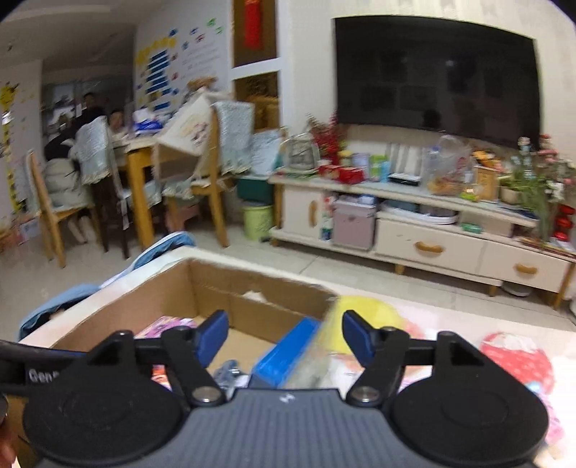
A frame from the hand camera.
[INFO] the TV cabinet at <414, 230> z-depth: 1.11 metres
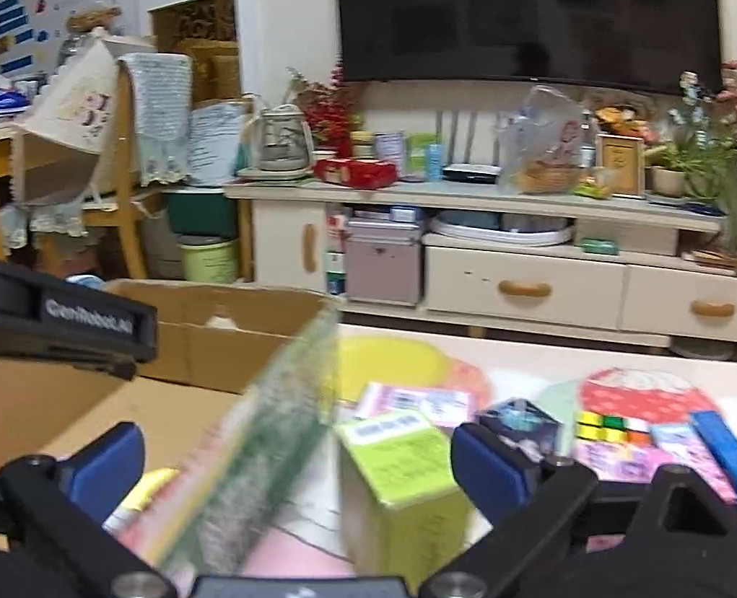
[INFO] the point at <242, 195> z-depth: 1.49 metres
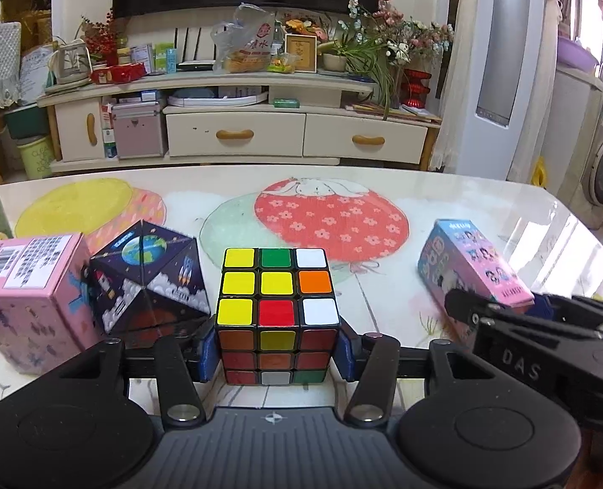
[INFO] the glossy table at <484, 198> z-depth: 0.43 metres
